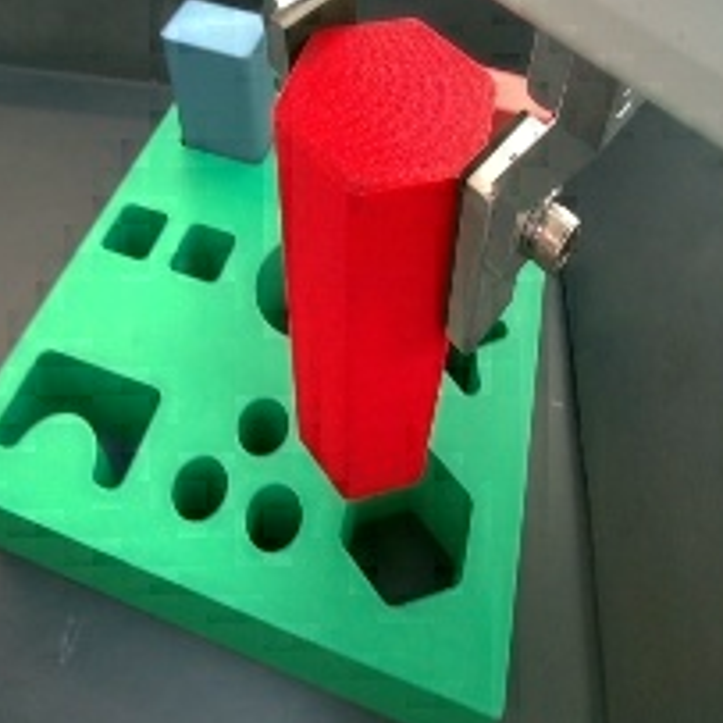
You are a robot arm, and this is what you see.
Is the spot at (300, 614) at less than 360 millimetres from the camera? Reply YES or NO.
YES
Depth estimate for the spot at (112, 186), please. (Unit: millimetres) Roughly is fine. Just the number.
378
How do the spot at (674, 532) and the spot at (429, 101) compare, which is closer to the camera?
spot at (429, 101)
